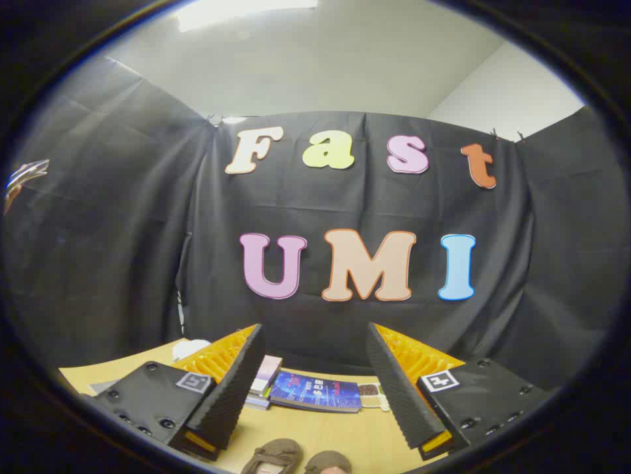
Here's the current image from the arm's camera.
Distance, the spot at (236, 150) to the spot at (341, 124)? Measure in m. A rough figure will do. About 0.56 m, straight-line.
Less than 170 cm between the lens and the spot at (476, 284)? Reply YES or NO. YES
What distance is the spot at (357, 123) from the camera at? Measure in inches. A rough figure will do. The spot at (357, 123) sits about 35 in away.
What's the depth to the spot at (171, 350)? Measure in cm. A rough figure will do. 63 cm.
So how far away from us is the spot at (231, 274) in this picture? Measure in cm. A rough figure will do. I'd estimate 91 cm.
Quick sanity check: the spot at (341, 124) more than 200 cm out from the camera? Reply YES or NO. NO
